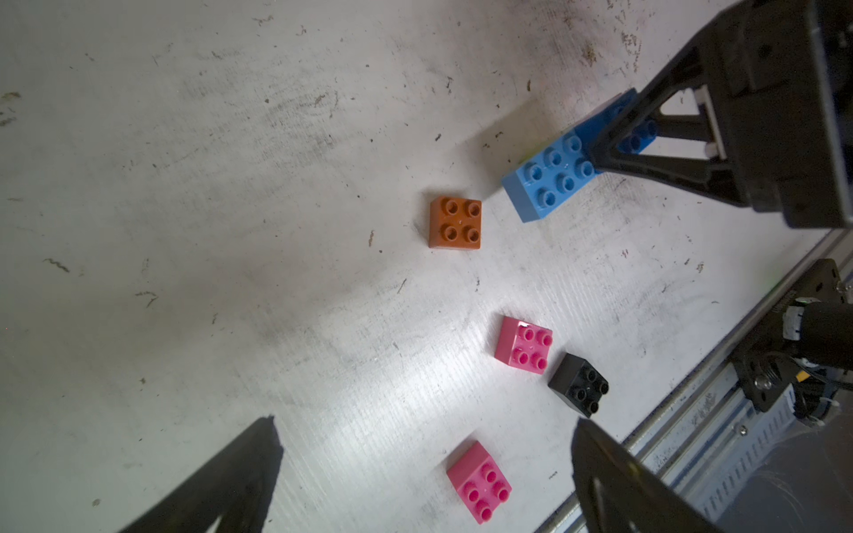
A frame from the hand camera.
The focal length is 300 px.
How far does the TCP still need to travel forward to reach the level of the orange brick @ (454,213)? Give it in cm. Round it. 13
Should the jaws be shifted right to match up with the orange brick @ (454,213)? yep
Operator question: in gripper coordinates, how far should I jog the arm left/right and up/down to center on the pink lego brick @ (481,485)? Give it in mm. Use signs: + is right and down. (39, 128)
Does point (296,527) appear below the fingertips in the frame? yep
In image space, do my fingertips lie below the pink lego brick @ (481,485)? nope
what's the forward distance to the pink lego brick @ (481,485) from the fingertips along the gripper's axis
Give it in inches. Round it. 2
